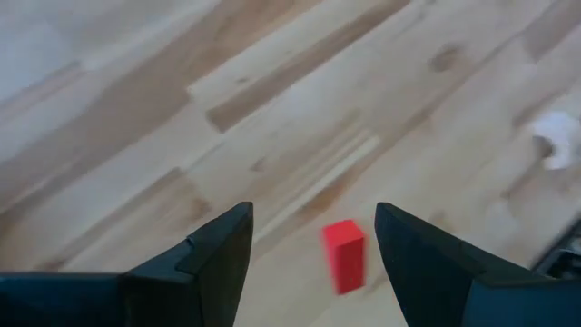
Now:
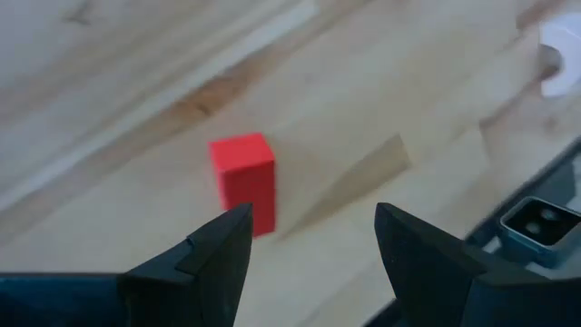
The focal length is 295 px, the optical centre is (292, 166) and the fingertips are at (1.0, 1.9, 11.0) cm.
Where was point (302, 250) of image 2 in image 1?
[381, 302]
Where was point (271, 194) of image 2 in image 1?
[361, 261]
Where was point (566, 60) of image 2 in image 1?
[557, 143]
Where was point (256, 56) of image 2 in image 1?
[346, 173]
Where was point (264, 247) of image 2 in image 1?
[352, 299]
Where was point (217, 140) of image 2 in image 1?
[325, 227]
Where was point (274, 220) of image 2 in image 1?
[362, 280]
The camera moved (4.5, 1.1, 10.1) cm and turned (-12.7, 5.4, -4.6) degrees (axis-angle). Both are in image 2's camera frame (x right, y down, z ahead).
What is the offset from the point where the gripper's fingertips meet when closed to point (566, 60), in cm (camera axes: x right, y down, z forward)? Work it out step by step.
Match in image 1: (557, 143)
Lens distortion: small
Without the rotation = (557, 143) rotated by (12.7, -5.4, 4.6) degrees = (522, 99)
Shift in x = 522 - 566 = -44 px
Pixels from centre = 522 - 292 = 230 px
Depth = (focal length * move right - pixels from centre * move ahead) / shift = (295 * 4.5 - 230 * 10.1) / (-44) = (1327.5 - 2323) / (-44) = -995.5 / (-44) = 22.6 cm
Right of the camera ≈ 21.3 cm
Down from the camera ≈ -8.2 cm
Offset = (right, down, depth) - fingertips = (21.3, -8.2, 22.6) - (1.0, 1.9, 11.0) = (20.3, -10.1, 11.6) cm
Between the fingers? no
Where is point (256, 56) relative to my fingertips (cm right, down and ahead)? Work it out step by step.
Match in image 1: (346, 173)
Lens distortion: small
Without the rotation = (346, 173) rotated by (12.7, -5.4, 4.6) degrees = (320, 110)
Shift in x = 320 - 256 = 64 px
Pixels from centre = 320 - 292 = 28 px
Depth = (focal length * move right - pixels from centre * move ahead) / shift = (295 * 4.5 - 28 * 10.1) / 64 = (1327.5 - 282.8) / 64 = 1044.7 / 64 = 16.3 cm
Right of the camera = (x - centre x) * depth / focal length = (256 - 292) * 16.3 / 295 = -2.0 cm
Down from the camera = (y - centre y) * depth / focal length = (56 - 166) * 16.3 / 295 = -6.1 cm
Offset = (right, down, depth) - fingertips = (-2.0, -6.1, 16.3) - (1.0, 1.9, 11.0) = (-3.0, -8.0, 5.3) cm
Between the fingers? no
